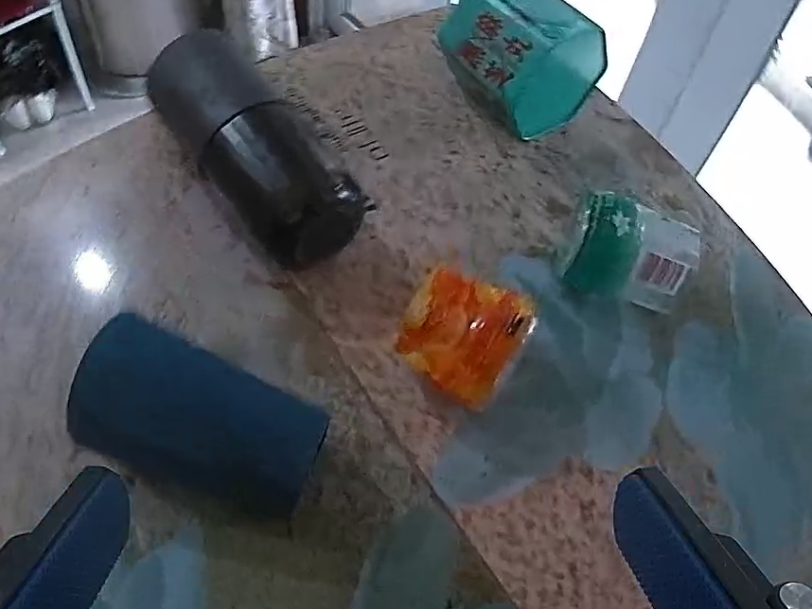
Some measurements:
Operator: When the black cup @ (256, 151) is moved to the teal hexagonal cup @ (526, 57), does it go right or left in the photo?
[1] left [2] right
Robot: [2]
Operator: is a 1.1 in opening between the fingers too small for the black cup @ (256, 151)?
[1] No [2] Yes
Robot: [2]
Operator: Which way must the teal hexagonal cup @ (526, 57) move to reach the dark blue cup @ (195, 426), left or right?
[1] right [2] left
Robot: [2]
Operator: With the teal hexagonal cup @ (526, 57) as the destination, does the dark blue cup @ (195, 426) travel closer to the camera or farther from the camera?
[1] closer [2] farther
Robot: [2]
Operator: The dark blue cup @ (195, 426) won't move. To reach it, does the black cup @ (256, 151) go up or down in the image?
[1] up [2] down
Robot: [2]
